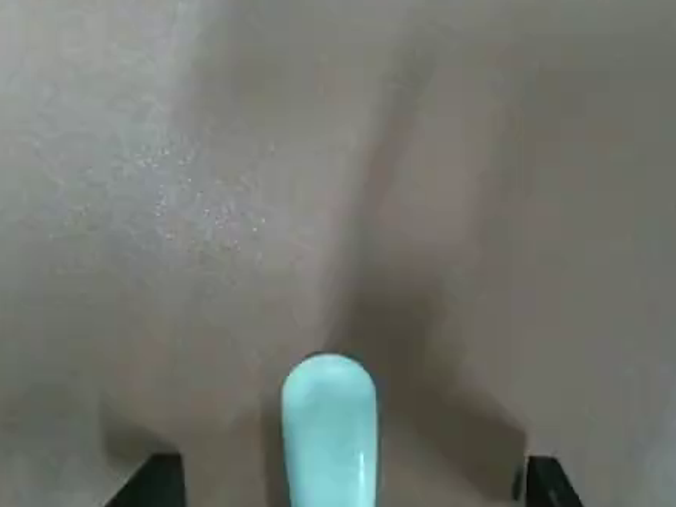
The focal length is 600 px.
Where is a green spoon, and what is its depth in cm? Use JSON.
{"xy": [333, 489], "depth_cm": 13.8}
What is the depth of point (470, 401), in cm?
14.2
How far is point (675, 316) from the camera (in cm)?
14.0
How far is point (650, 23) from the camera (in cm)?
12.6
